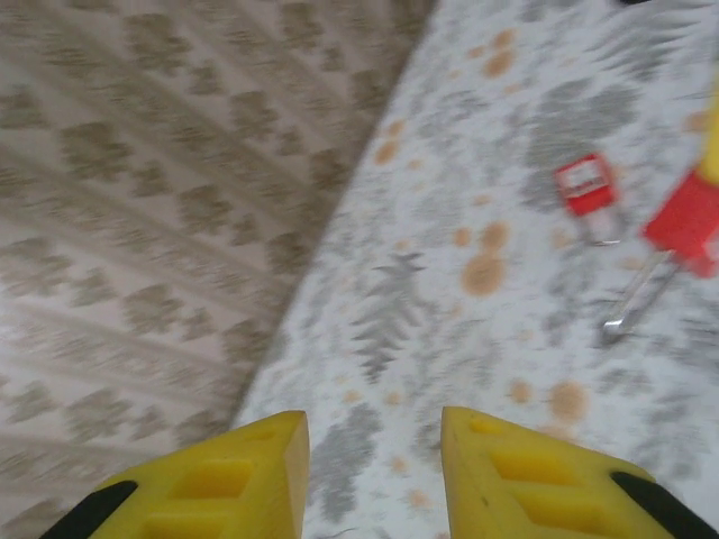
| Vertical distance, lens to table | 35.8 centimetres |
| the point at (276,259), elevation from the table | 3.2 centimetres |
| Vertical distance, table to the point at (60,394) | 20.7 centimetres |
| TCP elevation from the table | 28.3 centimetres |
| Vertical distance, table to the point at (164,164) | 22.6 centimetres |
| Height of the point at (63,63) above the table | 35.4 centimetres |
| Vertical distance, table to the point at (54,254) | 27.9 centimetres |
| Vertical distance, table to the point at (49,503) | 16.0 centimetres |
